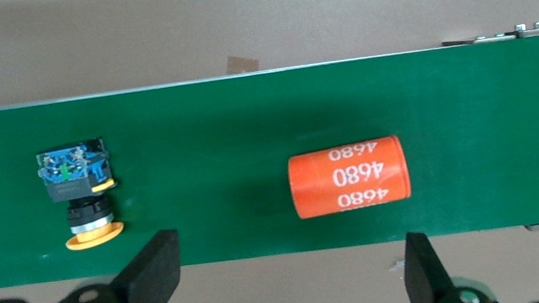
the green belt left-right offset from the jaws = right 148mm
distance, fingertips to the orange cylinder = 87mm
sensor-to-green belt distance = 295mm
